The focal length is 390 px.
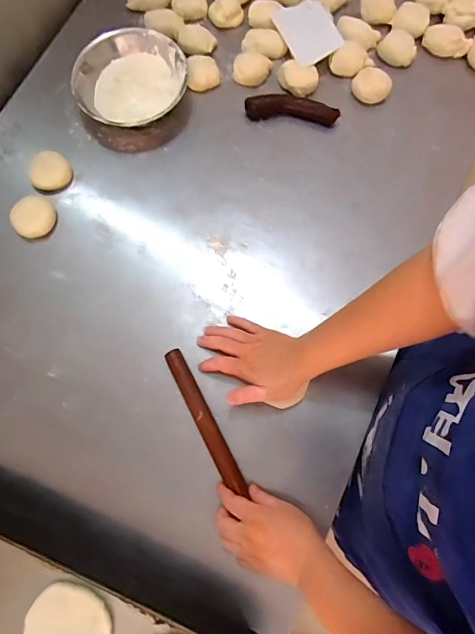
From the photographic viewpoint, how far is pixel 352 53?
2.224ft

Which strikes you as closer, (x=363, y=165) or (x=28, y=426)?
(x=28, y=426)

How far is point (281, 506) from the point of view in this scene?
49.1 centimetres

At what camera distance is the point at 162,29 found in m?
0.696

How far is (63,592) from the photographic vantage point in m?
0.465

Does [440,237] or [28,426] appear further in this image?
[28,426]

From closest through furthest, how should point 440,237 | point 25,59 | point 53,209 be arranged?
point 440,237 < point 53,209 < point 25,59

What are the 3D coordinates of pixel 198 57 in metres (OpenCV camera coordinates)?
(-0.068, -0.453, 0.678)

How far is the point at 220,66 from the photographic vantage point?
2.289ft

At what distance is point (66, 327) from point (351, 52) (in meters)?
0.667

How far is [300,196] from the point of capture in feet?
2.099

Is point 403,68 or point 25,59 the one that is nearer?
point 403,68

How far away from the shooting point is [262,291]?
60.7 cm

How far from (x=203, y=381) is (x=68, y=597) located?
306 mm

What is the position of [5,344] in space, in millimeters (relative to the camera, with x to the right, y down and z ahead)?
(-355, 43, 595)

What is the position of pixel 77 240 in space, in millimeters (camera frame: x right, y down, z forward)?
(-257, -124, 625)

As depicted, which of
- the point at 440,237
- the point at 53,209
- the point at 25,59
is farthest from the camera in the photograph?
the point at 25,59

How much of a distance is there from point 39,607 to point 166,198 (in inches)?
22.74

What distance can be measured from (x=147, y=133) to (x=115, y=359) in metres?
0.388

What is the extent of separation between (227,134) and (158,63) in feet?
0.574

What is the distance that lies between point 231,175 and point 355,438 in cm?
45.8

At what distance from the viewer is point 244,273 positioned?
0.615 meters

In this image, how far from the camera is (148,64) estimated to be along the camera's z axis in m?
0.673
